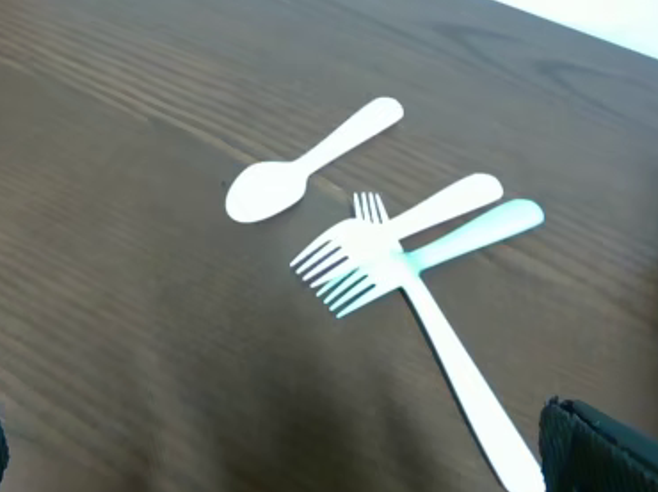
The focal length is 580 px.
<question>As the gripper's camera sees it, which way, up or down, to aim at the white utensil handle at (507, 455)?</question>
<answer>down</answer>
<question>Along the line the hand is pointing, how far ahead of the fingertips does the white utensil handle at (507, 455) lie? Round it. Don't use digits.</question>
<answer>ten centimetres</answer>
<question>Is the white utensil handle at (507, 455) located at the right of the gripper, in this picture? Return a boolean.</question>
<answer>true</answer>
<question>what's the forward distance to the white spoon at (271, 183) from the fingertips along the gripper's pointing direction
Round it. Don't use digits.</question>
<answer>twenty-two centimetres</answer>
